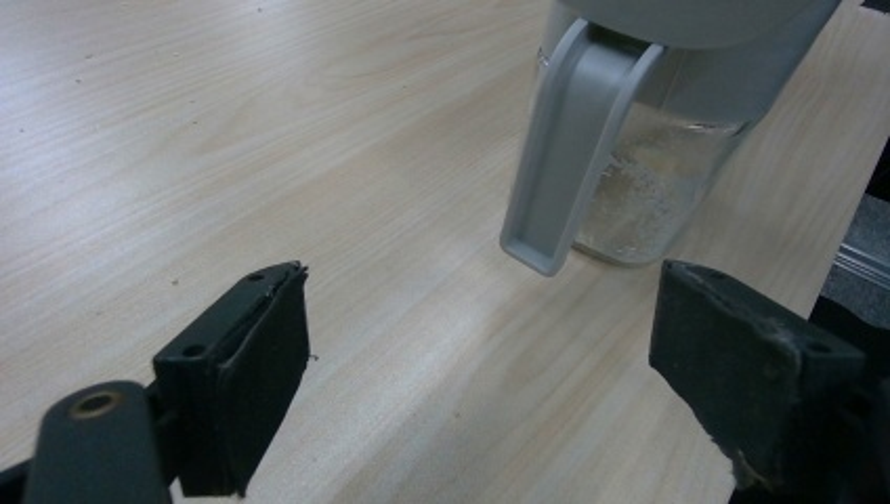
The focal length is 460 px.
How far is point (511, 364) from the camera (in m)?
0.150
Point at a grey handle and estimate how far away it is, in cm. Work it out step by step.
Pixel: (601, 66)
Edges: (530, 126), (606, 162)
Size in the image = sqrt((606 - 530)^2 + (162 - 126)^2) = 84 px
Real size: about 2.2 cm
Depth = focal length * real size / size in the image = 460 * 2.2 / 84 = 12.0 cm
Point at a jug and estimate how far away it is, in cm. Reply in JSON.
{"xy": [601, 164], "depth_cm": 12.0}
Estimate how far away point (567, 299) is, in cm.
16.8
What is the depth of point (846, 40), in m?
0.349
